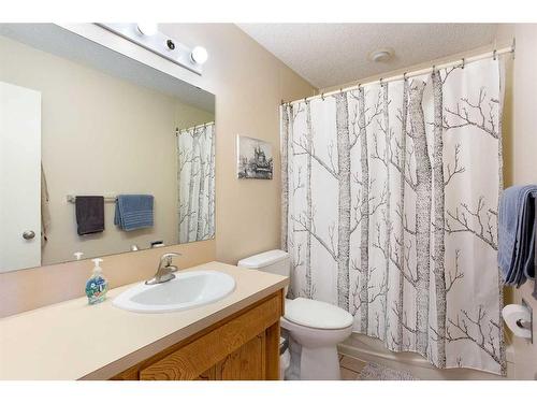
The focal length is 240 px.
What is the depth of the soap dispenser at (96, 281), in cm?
83.8
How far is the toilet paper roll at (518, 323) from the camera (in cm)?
100.2
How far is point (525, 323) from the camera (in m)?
1.000
